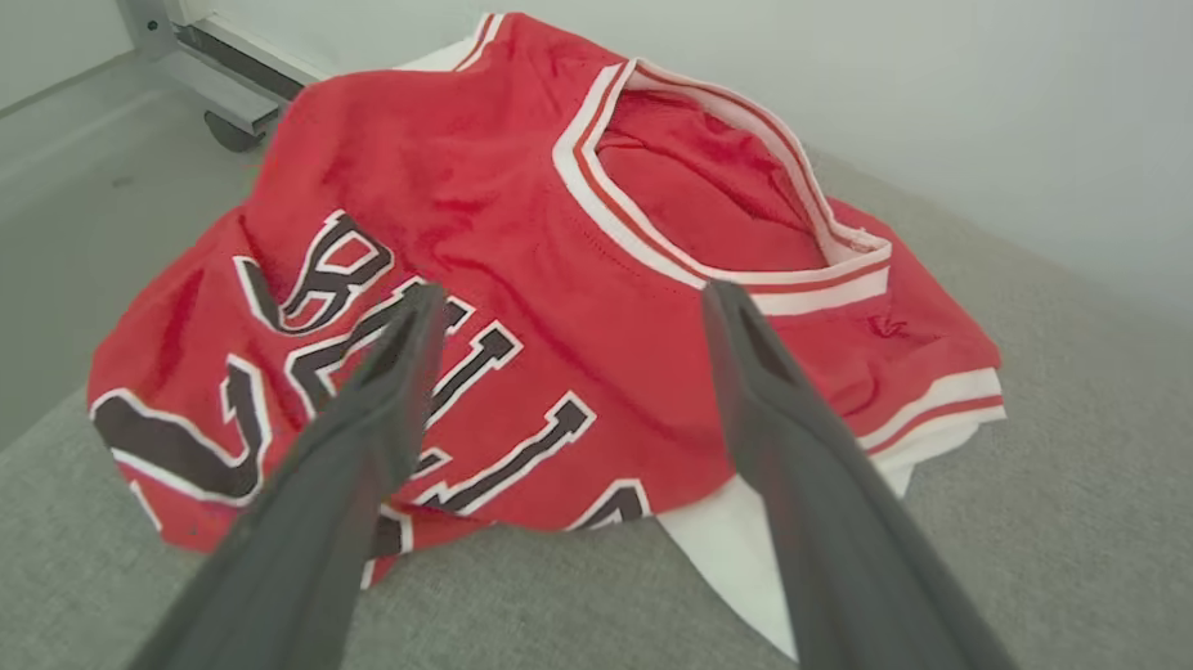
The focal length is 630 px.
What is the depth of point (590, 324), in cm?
19.8
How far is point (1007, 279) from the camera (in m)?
0.30
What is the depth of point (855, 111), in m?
0.46
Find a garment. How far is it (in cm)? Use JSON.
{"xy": [460, 175], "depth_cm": 23.4}
